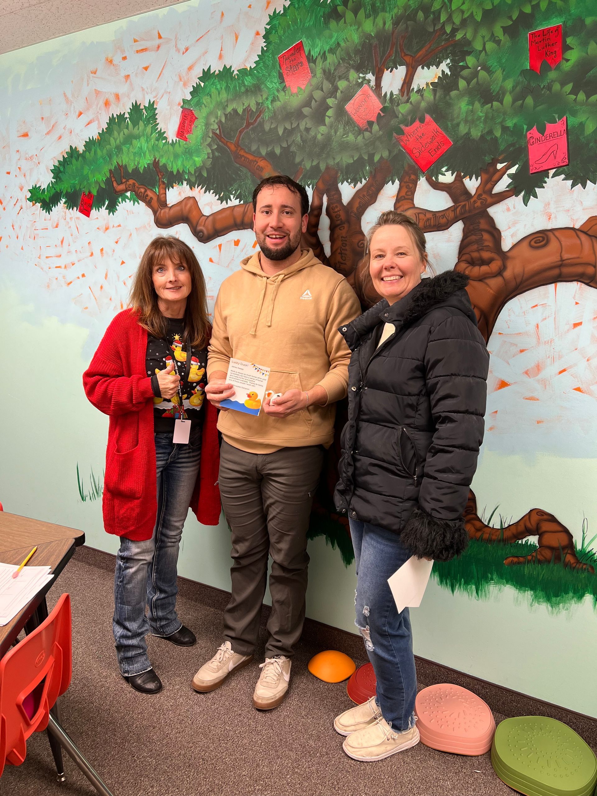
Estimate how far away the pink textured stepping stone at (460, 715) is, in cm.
198.2
